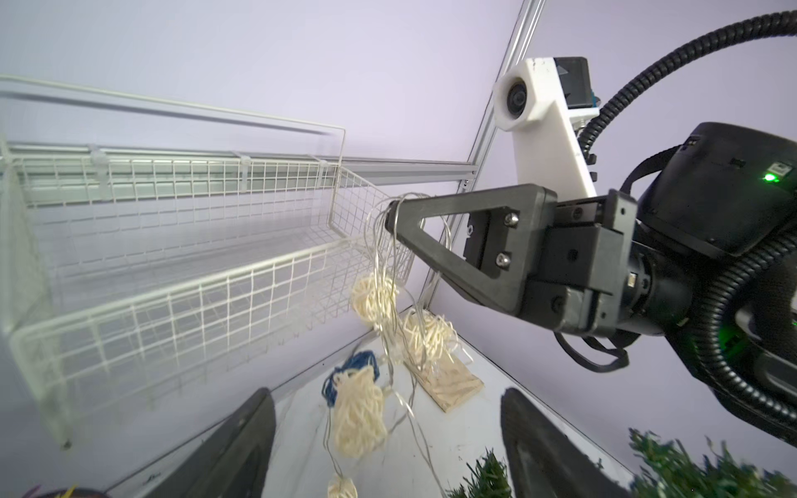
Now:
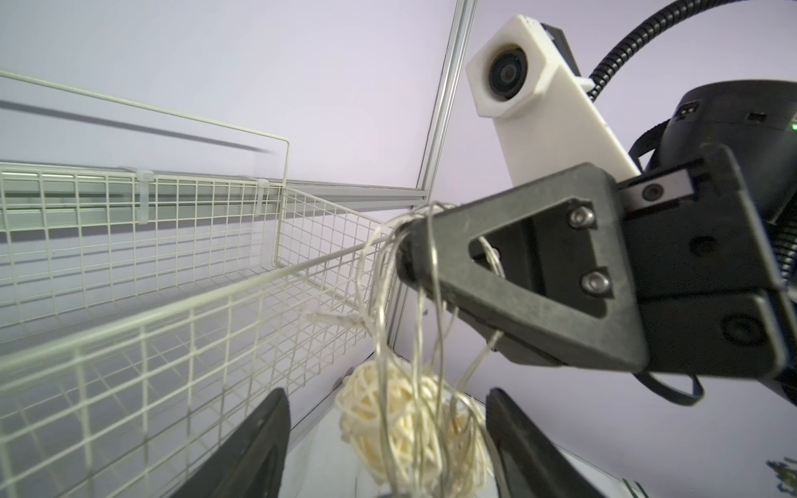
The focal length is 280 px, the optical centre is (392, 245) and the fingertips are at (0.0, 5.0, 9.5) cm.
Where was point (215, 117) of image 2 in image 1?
[291, 117]
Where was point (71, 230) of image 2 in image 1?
[204, 195]
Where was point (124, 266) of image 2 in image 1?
[231, 217]
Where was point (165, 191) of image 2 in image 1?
[257, 170]
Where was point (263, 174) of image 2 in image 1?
[325, 151]
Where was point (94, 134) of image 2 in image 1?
[212, 127]
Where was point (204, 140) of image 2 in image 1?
[284, 128]
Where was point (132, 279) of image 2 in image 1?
[235, 226]
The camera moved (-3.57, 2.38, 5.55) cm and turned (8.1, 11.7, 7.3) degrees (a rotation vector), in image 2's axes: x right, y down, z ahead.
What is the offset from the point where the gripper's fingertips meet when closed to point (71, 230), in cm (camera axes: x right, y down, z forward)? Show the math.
In image 1: (204, 195)
Lens distortion: small
Without the rotation = (204, 195) rotated by (-8.1, -11.7, -7.3) degrees = (106, 262)
Shift in x = 106 - 71 = 35 px
Pixels from centre = 106 - 392 = -286 px
Depth = (focal length * move right - pixels from centre * move ahead) / shift = (280 * (-3.57) - (-286) * 5.55) / 35 = (-999.6 - (-1587.3)) / 35 = 587.7 / 35 = 16.8 cm
Right of the camera ~ -19.4 cm
Down from the camera ~ -0.8 cm
From the fingertips = (right, down, depth) - fingertips = (-19.4, -0.8, 16.8) - (0.0, 5.0, 9.5) = (-19.4, -5.8, 7.3) cm
Is that point where the fingertips would close? no
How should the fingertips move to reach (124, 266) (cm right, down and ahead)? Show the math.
In image 1: (231, 217)
Lens distortion: small
Without the rotation = (231, 217) rotated by (-8.1, -11.7, -7.3) degrees = (143, 283)
Shift in x = 143 - 124 = 19 px
Pixels from centre = 143 - 392 = -249 px
Depth = (focal length * move right - pixels from centre * move ahead) / shift = (280 * (-3.57) - (-249) * 5.55) / 19 = (-999.6 - (-1381.95)) / 19 = 382.35 / 19 = 20.1 cm
Right of the camera = (x - centre x) * depth / focal length = (124 - 392) * 20.1 / 280 = -19.2 cm
Down from the camera = (y - centre y) * depth / focal length = (266 - 245) * 20.1 / 280 = 1.5 cm
From the fingertips = (right, down, depth) - fingertips = (-19.2, 1.5, 20.1) - (0.0, 5.0, 9.5) = (-19.2, -3.5, 10.6) cm
Is that point where the fingertips would close? no
